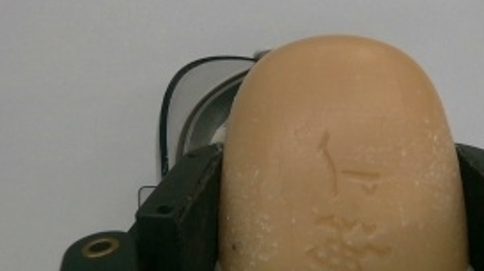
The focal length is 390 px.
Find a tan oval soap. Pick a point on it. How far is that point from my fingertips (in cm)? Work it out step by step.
Where the fingertips would meet: pixel (329, 174), depth ≈ 11.4 cm
Tan oval soap: pixel (344, 254), depth ≈ 7.1 cm
Ahead = object depth - fingertip depth = 7.1 - 11.4 = -4.3 cm
Right of the fingertips ≈ -0.1 cm
Down from the fingertips ≈ 1.2 cm
Straight-line distance = √(ahead² + right² + down²) = √((-4.3)² + (-0.1)² + 1.2²) = 4.5 cm
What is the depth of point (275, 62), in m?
0.090
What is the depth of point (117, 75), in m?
0.198
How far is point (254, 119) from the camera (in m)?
0.084
